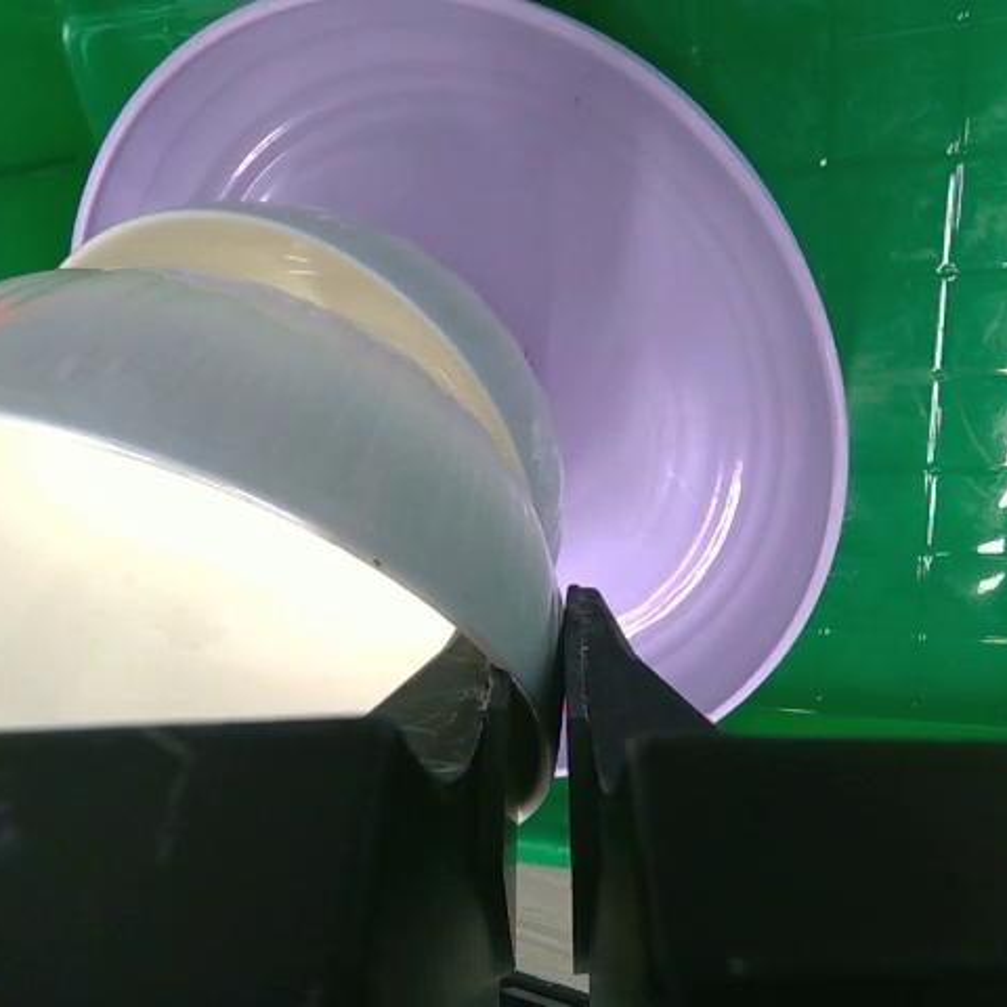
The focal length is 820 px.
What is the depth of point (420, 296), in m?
0.140
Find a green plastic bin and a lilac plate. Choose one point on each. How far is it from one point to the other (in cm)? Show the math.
Green plastic bin: at (999, 173), depth ≈ 17.7 cm
Lilac plate: at (485, 131), depth ≈ 18.5 cm
Difference across the image ≈ 11.3 cm
Depth difference = 18.5 − 17.7 = 0.8 cm
Straight-line distance = √(difference across the image² + depth difference²) = √(11.3² + 0.8²) = 11.3 cm
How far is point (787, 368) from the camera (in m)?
0.173
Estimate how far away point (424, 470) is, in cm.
10.2
